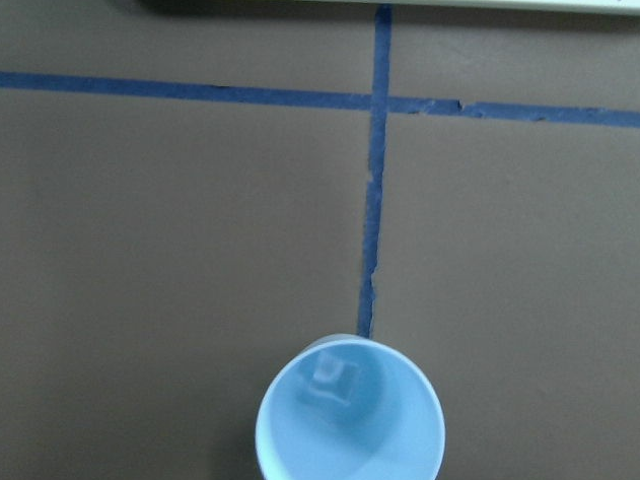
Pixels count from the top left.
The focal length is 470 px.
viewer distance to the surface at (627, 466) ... 273 mm.
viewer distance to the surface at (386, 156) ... 279 mm.
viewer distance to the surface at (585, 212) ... 279 mm.
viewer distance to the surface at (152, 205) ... 277 mm.
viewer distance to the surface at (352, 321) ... 275 mm.
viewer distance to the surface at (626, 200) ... 279 mm.
